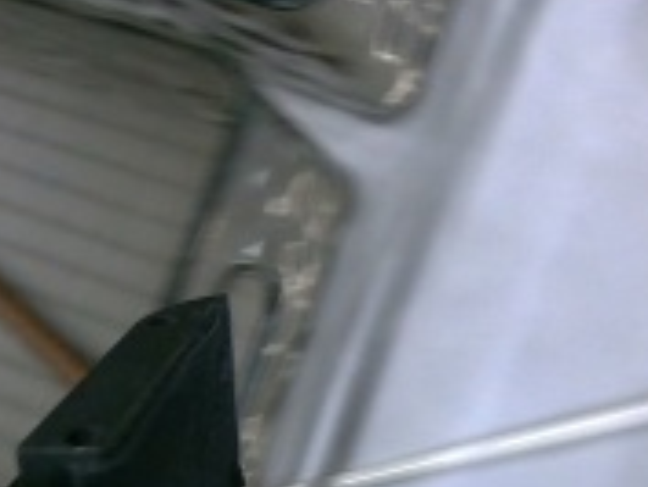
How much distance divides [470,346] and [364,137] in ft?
0.202

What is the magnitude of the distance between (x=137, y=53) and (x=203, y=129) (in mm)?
31

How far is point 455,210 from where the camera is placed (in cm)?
20.2

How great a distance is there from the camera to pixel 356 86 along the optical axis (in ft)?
0.602

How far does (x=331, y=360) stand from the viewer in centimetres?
20.7

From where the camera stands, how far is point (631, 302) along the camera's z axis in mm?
186

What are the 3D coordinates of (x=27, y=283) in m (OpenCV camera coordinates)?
(-0.082, 0.012, 0.235)

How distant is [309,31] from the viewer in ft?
0.491

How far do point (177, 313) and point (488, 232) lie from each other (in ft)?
0.393

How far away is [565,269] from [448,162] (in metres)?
0.041

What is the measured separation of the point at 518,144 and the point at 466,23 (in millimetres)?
35

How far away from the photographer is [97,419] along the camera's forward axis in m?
0.072

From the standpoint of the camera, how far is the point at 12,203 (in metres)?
0.240

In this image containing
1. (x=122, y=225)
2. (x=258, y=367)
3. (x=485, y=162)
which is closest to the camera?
(x=258, y=367)

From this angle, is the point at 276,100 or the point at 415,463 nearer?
the point at 415,463

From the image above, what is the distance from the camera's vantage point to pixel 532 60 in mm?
201

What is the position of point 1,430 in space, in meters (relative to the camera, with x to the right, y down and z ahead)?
(-0.088, 0.052, 0.230)

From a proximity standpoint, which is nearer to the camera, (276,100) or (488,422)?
(488,422)

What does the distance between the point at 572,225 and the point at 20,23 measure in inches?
6.64

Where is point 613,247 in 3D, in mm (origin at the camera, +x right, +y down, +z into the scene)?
(71, 1, 189)

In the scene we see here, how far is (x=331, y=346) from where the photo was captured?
0.680 feet

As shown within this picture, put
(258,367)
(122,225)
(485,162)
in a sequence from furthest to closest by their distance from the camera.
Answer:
(122,225), (485,162), (258,367)

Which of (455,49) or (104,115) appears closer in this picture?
(455,49)
